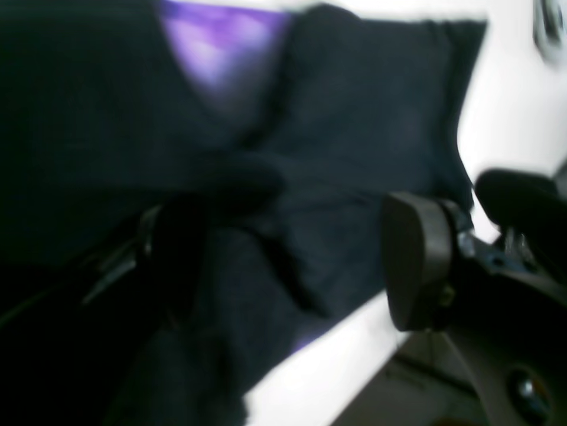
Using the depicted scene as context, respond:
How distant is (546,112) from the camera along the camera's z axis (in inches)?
15.33

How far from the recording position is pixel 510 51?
0.31 meters

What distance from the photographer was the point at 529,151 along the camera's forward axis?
35.8cm

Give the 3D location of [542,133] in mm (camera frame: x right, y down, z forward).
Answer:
(322, -99, 382)

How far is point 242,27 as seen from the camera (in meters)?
0.14

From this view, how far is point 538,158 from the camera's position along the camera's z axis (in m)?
0.38

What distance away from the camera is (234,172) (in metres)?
0.12

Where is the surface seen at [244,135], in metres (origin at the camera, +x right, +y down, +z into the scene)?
(-0.015, -0.031, 0.131)

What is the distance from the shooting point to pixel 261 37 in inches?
5.38

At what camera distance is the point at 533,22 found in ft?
1.10

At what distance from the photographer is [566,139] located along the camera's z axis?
1.474 feet

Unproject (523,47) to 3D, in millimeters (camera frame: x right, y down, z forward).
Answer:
(256, -176, 329)
